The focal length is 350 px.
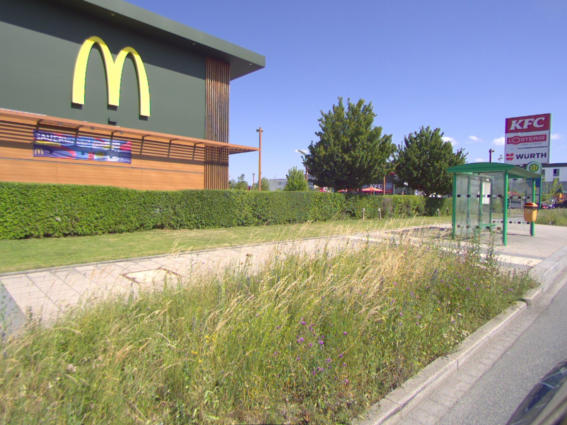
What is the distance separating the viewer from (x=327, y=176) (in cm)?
1891

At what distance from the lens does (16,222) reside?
8675 mm

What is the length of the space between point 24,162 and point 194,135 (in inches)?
312

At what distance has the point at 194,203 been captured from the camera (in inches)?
480

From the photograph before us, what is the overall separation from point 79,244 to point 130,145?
9.28 meters

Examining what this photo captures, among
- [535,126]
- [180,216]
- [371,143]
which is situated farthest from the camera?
[535,126]

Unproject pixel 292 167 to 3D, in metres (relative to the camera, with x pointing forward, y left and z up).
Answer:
(44.22, -1.04, 5.41)

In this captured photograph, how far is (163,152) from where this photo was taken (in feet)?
58.0

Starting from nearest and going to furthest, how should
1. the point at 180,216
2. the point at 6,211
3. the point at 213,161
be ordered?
the point at 6,211 → the point at 180,216 → the point at 213,161

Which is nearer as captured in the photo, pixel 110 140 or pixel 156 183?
pixel 110 140

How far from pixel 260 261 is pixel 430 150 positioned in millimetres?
22823

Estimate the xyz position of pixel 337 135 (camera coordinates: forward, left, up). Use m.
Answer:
(19.95, -3.06, 4.16)

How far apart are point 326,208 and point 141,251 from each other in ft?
36.2

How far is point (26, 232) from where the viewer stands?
29.0ft

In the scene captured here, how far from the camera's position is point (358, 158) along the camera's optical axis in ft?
58.9

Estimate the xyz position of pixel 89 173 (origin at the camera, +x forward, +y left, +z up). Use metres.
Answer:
(15.24, 8.64, 1.68)

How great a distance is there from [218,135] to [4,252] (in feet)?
45.6

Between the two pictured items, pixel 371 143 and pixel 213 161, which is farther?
pixel 213 161

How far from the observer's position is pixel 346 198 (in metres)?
18.7

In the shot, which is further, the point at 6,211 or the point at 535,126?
the point at 535,126

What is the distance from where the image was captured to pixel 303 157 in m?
20.8

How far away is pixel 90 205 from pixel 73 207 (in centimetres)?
42

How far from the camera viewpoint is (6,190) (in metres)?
8.46
